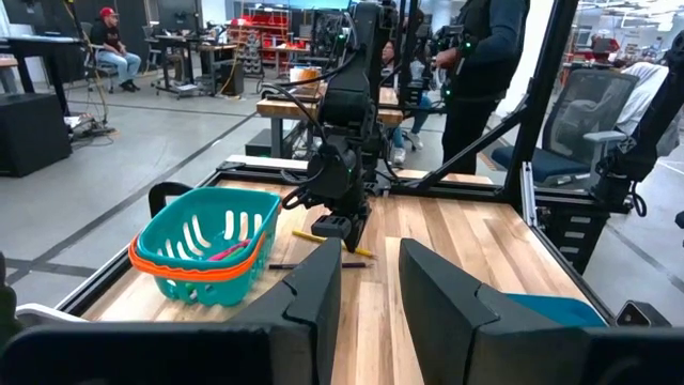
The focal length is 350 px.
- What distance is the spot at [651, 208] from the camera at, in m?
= 2.91
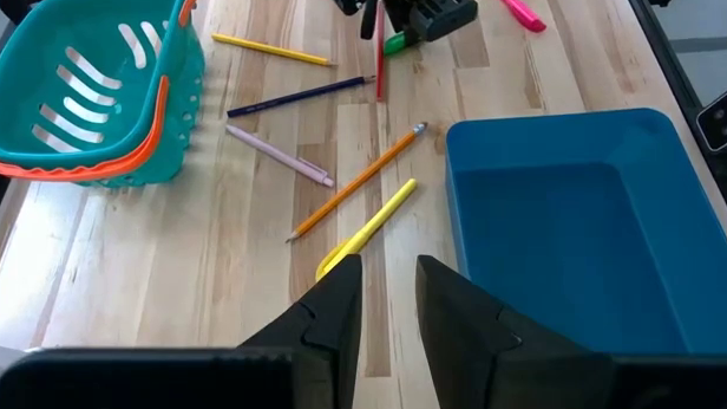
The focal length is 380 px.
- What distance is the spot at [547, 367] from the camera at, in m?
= 0.04
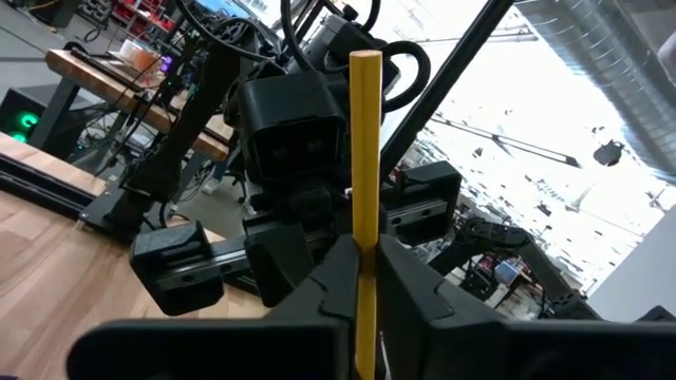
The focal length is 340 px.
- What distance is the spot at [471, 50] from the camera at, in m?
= 0.64
